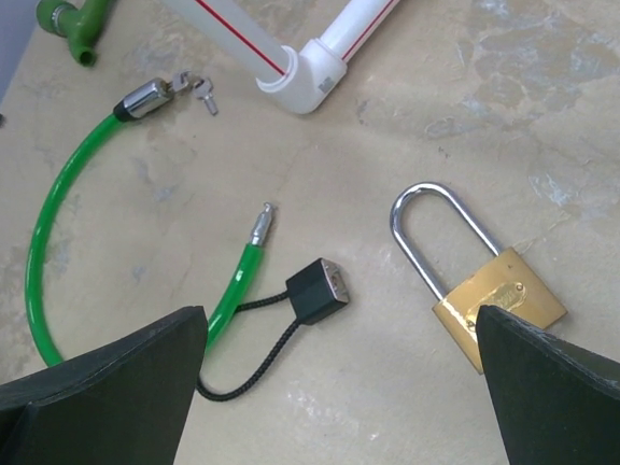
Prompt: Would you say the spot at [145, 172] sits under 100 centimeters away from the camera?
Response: yes

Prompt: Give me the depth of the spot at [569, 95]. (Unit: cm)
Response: approximately 26.0 centimeters

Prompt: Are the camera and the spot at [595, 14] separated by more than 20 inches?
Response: no

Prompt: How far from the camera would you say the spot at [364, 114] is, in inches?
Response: approximately 12.9 inches

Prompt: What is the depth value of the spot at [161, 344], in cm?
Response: approximately 11.3 centimeters

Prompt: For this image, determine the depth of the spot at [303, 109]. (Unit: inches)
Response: approximately 13.2 inches

